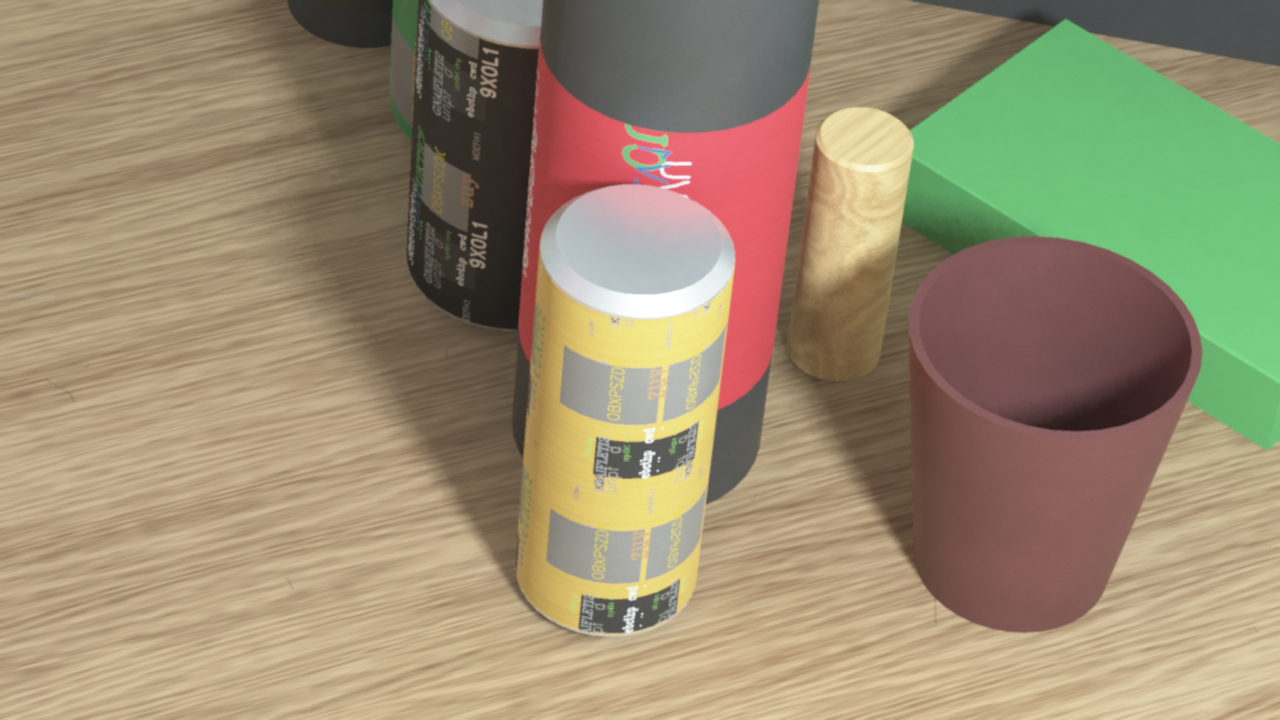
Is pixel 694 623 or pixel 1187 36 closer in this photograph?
pixel 694 623

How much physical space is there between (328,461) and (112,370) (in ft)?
0.249

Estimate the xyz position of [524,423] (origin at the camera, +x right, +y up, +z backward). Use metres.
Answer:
(-0.035, -0.019, -1.222)

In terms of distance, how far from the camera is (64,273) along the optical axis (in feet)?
4.186

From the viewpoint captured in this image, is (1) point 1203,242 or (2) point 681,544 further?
(1) point 1203,242

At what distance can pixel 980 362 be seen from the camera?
1.201 metres

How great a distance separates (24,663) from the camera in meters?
1.158

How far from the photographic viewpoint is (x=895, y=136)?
1216mm

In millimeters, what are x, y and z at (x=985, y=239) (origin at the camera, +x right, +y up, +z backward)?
(110, 38, -1298)

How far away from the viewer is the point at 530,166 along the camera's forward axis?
3.843 feet

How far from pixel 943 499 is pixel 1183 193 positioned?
0.600 ft

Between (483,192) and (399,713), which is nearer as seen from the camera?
(399,713)

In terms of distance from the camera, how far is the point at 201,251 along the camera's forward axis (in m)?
1.288

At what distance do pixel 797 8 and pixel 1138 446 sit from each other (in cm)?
15.6

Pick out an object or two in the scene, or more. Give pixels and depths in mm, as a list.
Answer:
- cup [1045, 365]: 1205 mm

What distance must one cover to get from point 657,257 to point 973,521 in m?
0.131

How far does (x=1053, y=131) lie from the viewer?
131.6 cm

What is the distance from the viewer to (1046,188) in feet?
4.249
